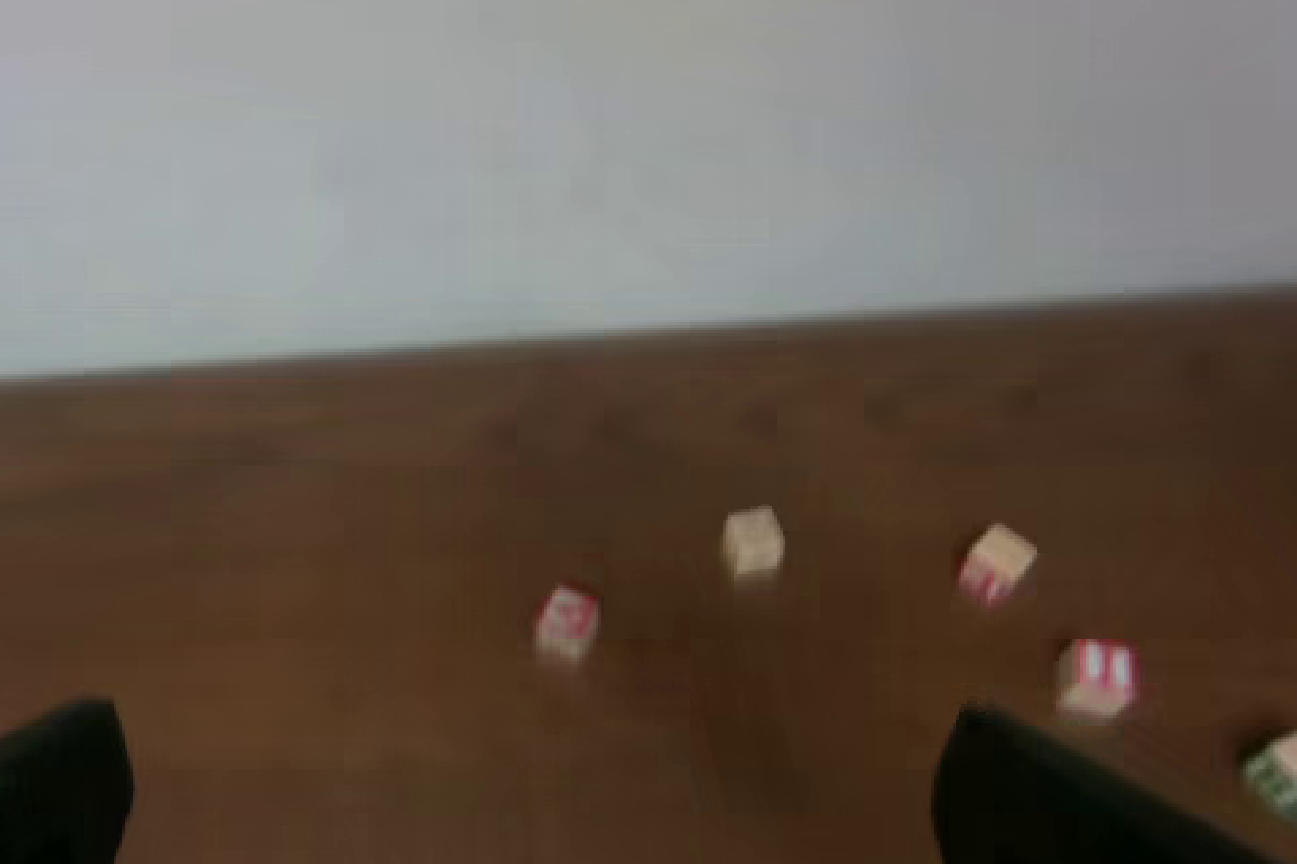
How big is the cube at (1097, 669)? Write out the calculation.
Real span ~ 4.7 cm
Endpoints: (1097, 640), (1097, 719)
Span in the image = 719 - 640 = 79 px
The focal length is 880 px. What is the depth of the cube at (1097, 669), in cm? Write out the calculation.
Depth = focal length * real span / span in the image = 880 * 4.7 / 79 = 52.4 cm
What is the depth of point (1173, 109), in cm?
62.8
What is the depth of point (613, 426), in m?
0.682
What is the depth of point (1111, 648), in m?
0.507
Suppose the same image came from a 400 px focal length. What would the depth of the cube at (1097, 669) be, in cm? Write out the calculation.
Depth = focal length * real span / span in the image = 400 * 4.7 / 79 = 23.8 cm
